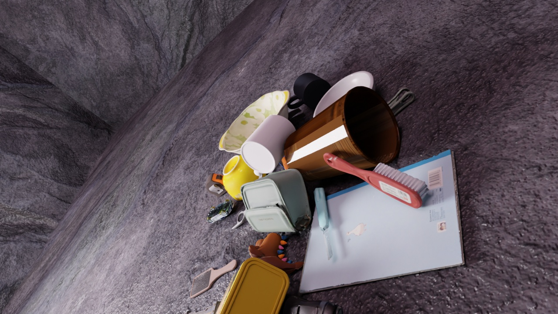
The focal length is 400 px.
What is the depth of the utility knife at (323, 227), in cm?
65.3
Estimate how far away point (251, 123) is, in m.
0.912
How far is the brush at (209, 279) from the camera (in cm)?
81.2
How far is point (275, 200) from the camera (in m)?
0.691
